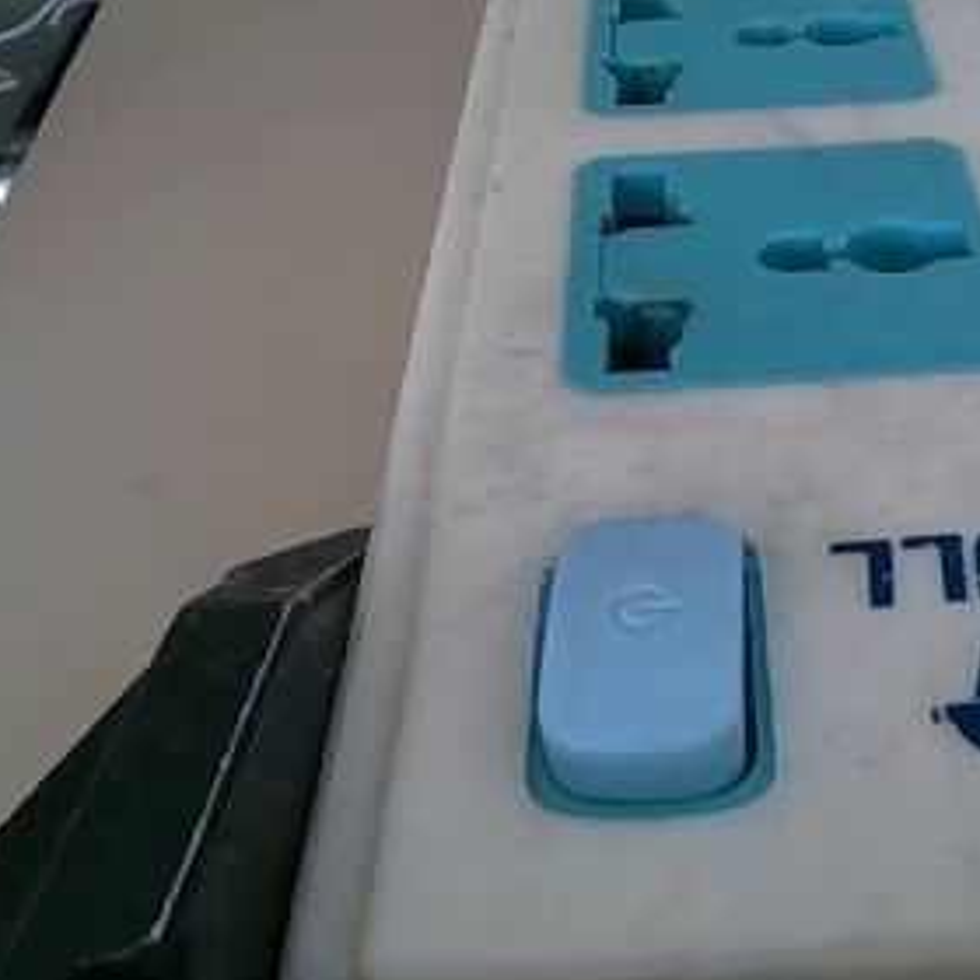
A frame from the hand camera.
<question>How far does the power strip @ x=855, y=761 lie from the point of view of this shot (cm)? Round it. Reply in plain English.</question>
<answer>In camera coordinates, the power strip @ x=855, y=761 has a depth of 7 centimeters.</answer>
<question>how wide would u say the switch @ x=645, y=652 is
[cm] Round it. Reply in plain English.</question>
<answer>The estimated width of the switch @ x=645, y=652 is 1 centimeter.</answer>
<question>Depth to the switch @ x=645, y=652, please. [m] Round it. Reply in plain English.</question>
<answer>The switch @ x=645, y=652 lies at roughly 0.07 meters from the camera.</answer>
